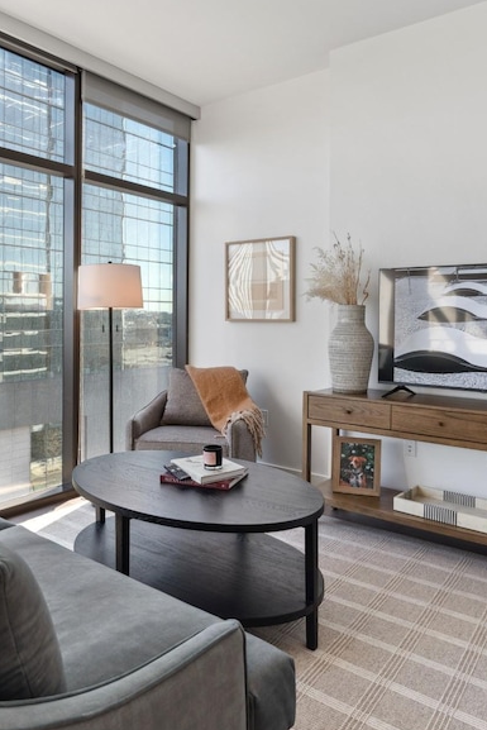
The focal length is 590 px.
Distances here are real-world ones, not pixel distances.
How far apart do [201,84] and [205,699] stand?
13.2 feet

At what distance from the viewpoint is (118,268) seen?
3.42m

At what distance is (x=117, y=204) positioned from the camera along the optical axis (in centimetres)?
407

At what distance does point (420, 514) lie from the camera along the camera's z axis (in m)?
2.99

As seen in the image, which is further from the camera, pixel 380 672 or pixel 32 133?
pixel 32 133

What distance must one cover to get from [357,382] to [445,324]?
22.7 inches

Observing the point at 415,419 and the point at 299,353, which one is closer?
the point at 415,419

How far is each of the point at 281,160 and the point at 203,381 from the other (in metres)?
1.67

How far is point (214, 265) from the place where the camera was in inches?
177

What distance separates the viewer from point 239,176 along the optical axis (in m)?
4.31

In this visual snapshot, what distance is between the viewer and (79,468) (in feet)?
8.61

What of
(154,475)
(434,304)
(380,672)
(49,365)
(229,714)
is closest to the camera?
(229,714)

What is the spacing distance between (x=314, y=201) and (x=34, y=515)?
2.65 metres

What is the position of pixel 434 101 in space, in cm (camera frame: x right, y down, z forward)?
(108, -149, 320)

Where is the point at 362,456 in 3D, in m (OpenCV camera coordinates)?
(0.66, 0.49, 3.30)

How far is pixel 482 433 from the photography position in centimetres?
277

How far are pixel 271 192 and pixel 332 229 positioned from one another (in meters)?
0.72

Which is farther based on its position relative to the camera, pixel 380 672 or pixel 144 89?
pixel 144 89

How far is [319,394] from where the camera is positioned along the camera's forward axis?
3.32 m

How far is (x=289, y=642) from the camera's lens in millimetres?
2159

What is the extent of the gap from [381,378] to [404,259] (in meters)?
0.70

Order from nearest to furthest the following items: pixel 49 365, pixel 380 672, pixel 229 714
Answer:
pixel 229 714, pixel 380 672, pixel 49 365

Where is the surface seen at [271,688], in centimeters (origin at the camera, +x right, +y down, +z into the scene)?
(5, 63, 121)
